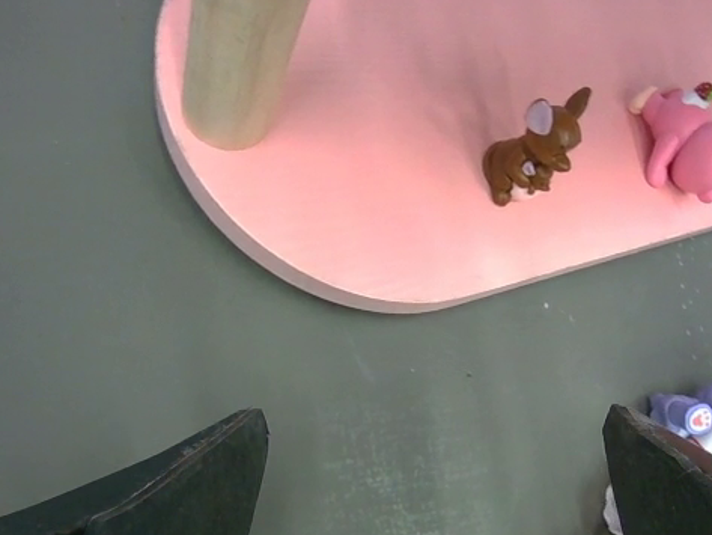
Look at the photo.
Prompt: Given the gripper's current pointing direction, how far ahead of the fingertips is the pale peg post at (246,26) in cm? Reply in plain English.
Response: The approach-axis offset between the TCP and the pale peg post at (246,26) is 8.2 cm.

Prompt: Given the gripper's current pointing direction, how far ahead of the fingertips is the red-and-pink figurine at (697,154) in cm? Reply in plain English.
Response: The approach-axis offset between the TCP and the red-and-pink figurine at (697,154) is 17.9 cm.

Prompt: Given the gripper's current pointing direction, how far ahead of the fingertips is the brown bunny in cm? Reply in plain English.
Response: The approach-axis offset between the TCP and the brown bunny is 13.1 cm.

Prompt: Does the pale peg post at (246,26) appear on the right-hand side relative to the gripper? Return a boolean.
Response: false

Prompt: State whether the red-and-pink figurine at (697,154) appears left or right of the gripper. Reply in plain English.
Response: The red-and-pink figurine at (697,154) lies to the gripper's right.

